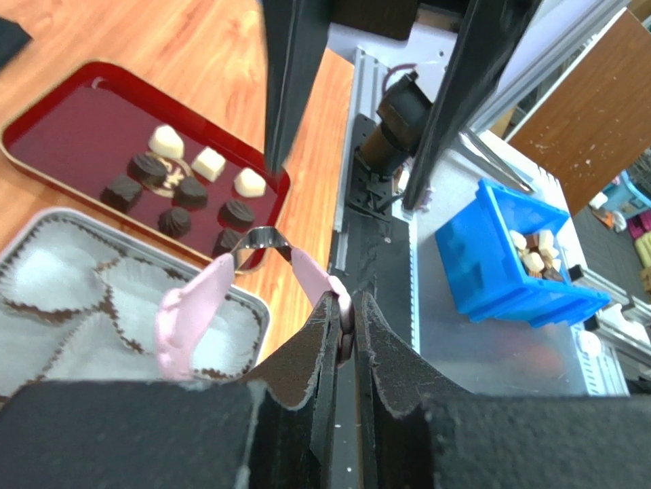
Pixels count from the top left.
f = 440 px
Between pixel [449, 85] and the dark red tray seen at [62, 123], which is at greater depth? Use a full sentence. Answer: Comparing pixel [449, 85] with the dark red tray seen at [62, 123], the object at greater depth is the dark red tray seen at [62, 123].
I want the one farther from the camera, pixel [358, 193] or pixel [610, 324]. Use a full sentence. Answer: Between pixel [358, 193] and pixel [610, 324], the object deeper in the scene is pixel [610, 324].
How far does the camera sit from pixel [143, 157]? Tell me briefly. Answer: Pixel [143, 157] lies at roughly 425 millimetres from the camera.
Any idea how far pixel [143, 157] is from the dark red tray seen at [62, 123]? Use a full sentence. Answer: The segment joining pixel [143, 157] and the dark red tray seen at [62, 123] has a length of 76 millimetres.
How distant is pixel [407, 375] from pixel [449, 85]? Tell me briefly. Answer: Pixel [449, 85] and pixel [407, 375] sit about 112 millimetres from each other.
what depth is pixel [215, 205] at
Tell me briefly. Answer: The camera depth at pixel [215, 205] is 458 millimetres.
